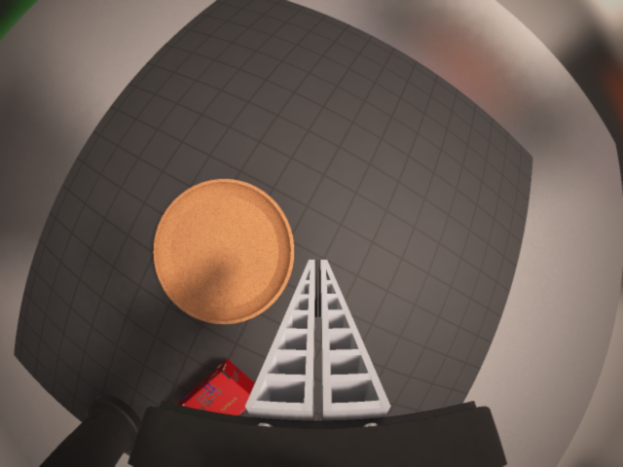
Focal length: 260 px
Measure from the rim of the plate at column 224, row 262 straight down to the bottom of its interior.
Around 0.014 m
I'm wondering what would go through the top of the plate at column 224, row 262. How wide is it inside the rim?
Around 0.153 m
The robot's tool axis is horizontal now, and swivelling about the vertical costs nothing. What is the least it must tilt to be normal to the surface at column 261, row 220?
Around 89 degrees
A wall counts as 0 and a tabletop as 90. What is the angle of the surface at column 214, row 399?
Around 90 degrees
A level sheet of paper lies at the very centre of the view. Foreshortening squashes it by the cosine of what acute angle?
Around 11 degrees
